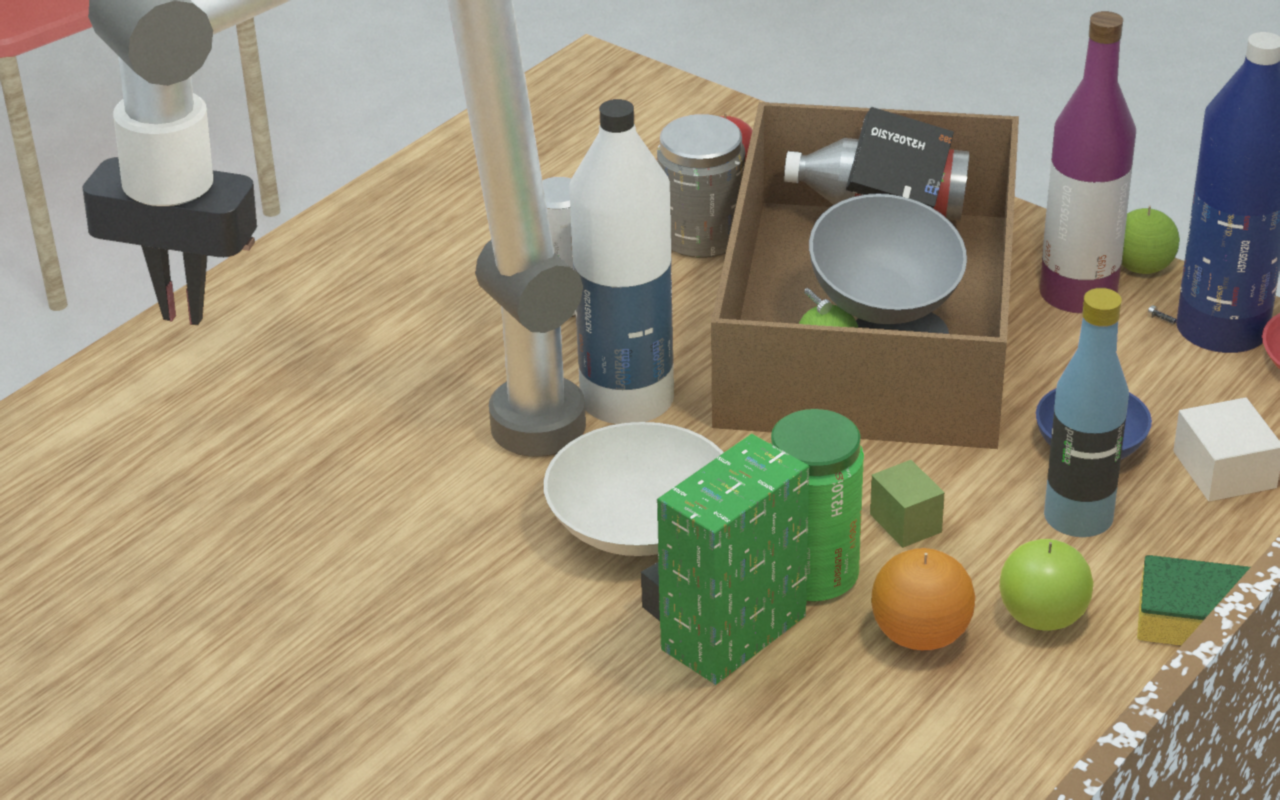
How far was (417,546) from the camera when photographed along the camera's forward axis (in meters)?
2.113

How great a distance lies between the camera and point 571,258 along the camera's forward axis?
2329 mm

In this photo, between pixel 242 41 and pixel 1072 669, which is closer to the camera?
pixel 1072 669

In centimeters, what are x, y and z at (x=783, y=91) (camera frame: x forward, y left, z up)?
(409.6, -24.1, 51.9)

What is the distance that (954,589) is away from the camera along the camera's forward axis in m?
1.953

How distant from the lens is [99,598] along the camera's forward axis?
2.071 meters

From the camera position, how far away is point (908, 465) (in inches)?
83.16

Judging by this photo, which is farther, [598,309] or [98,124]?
[98,124]

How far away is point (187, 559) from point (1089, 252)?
88.9cm

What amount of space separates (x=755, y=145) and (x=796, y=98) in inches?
67.43

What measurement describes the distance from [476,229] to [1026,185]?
5.136ft

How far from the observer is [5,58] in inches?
133.12

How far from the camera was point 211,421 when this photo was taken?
226.0cm

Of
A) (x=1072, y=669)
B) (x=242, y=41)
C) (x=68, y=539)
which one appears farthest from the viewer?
(x=242, y=41)

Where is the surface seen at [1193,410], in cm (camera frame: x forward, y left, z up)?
(215.8, -49.0, -0.9)

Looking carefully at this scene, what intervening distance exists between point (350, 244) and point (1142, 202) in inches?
67.31

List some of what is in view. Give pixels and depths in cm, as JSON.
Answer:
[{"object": "box", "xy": [899, 157], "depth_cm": 237.7}, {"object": "bowl", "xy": [886, 257], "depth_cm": 232.6}]

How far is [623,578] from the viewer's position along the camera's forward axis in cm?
207.4
